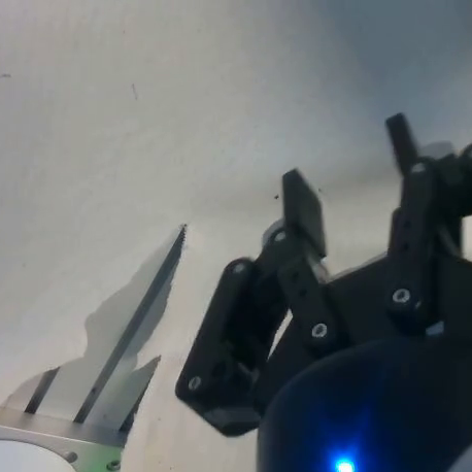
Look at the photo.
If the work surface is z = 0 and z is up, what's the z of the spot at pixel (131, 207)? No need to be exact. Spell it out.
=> zero centimetres
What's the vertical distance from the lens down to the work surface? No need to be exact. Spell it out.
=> forty centimetres
